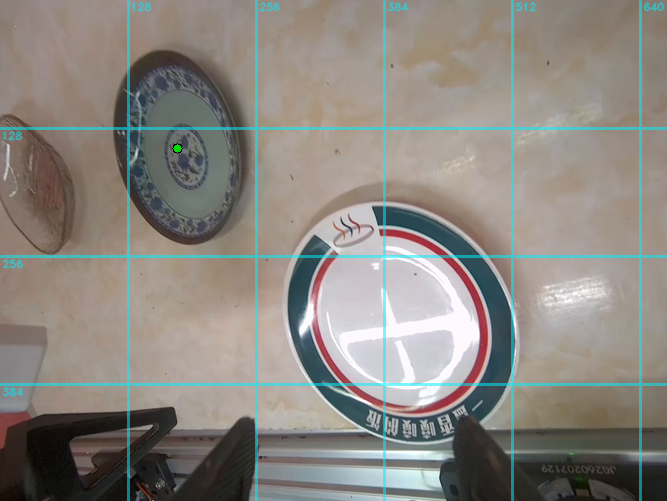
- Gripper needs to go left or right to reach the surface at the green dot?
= left
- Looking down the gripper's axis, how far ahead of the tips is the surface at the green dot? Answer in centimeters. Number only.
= 23.9
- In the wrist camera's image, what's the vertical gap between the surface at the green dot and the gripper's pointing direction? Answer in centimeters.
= 4.3 up
